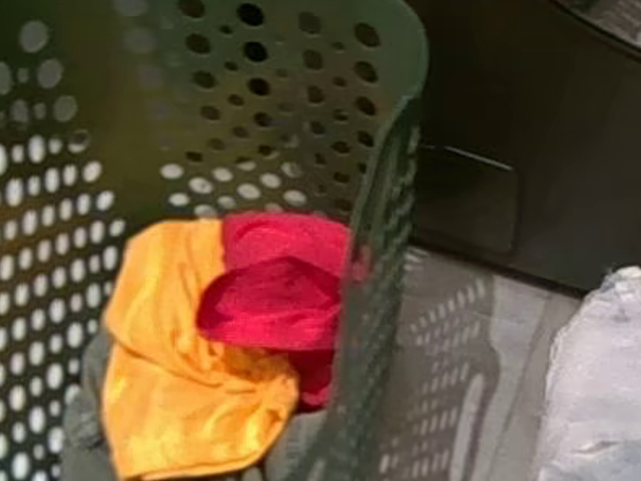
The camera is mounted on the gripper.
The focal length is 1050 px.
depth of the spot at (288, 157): 32 inches.
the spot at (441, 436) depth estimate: 32 inches.
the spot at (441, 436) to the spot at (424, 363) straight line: 3 inches.
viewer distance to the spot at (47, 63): 29 inches.
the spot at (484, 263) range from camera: 36 inches.
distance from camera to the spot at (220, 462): 28 inches.
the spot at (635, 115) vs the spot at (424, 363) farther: The spot at (424, 363).
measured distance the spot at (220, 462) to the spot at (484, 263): 13 inches.
